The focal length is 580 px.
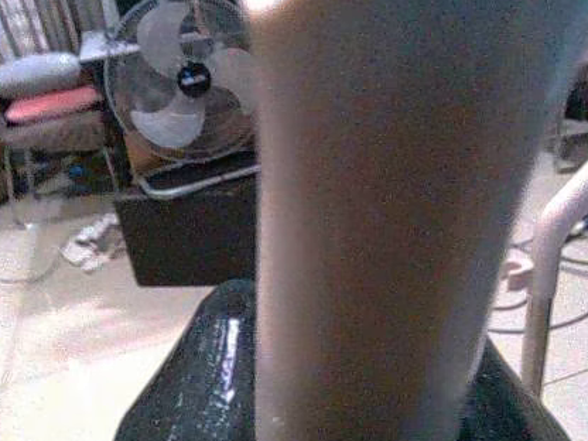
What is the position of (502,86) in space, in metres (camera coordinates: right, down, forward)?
(0.020, -0.013, 0.058)

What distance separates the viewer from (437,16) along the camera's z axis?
0.06m

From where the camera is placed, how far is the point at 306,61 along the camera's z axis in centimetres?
6.0

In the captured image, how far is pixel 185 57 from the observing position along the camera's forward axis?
4.807 ft

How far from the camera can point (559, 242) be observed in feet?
1.21

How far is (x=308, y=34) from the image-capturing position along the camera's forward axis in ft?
0.19

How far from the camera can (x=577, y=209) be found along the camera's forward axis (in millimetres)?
354

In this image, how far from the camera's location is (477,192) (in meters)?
0.06

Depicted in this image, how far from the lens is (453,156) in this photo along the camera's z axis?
0.06 meters

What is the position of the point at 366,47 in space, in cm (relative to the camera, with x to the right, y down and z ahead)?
(0.7, -1.7, 5.7)

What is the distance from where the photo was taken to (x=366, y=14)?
0.184ft

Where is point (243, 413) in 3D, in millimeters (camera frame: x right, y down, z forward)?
(-5, 20, 58)
